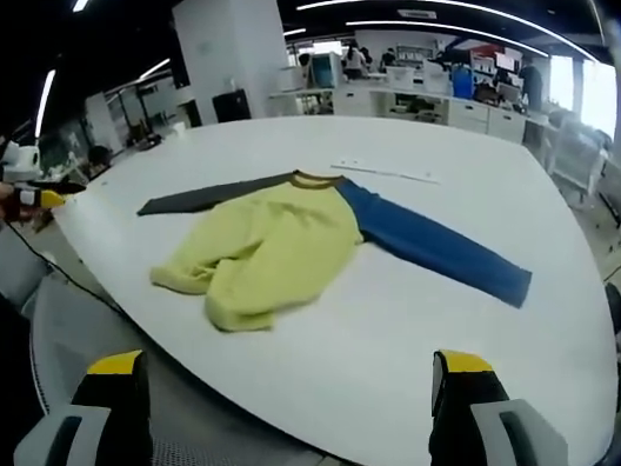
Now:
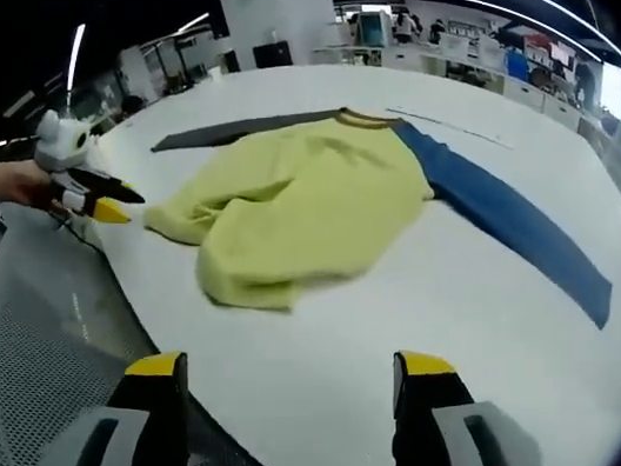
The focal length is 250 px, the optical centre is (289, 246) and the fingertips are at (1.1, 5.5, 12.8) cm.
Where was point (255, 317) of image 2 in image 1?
[250, 336]
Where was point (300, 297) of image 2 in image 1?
[277, 319]
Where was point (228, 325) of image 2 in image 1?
[234, 343]
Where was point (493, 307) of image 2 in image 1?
[409, 309]
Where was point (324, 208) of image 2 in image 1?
[286, 260]
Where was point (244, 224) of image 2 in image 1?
[233, 276]
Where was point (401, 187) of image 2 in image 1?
[340, 237]
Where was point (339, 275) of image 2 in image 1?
[301, 302]
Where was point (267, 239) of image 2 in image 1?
[252, 284]
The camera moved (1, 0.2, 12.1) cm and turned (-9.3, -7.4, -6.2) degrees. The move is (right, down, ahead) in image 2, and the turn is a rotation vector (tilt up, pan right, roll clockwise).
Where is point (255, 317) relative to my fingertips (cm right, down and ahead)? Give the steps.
Match in image 1: (250, 336)
Lens distortion: too large to triangulate
Estimated depth ~ 19.6 cm
Right of the camera = (x - centre x) * depth / focal length = (255 - 289) * 19.6 / 250 = -2.7 cm
Down from the camera = (y - centre y) * depth / focal length = (317 - 246) * 19.6 / 250 = 5.6 cm
Offset = (right, down, depth) - fingertips = (-2.7, 5.6, 19.6) - (1.1, 5.5, 12.8) = (-3.8, 0.1, 6.8) cm
Between the fingers? no
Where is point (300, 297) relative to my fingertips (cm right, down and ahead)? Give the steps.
Match in image 1: (277, 319)
Lens distortion: too large to triangulate
Estimated depth ~ 20.0 cm
Right of the camera = (x - centre x) * depth / focal length = (300 - 289) * 20.0 / 250 = 0.9 cm
Down from the camera = (y - centre y) * depth / focal length = (297 - 246) * 20.0 / 250 = 4.1 cm
Offset = (right, down, depth) - fingertips = (0.9, 4.1, 20.0) - (1.1, 5.5, 12.8) = (-0.2, -1.4, 7.2) cm
Between the fingers? no
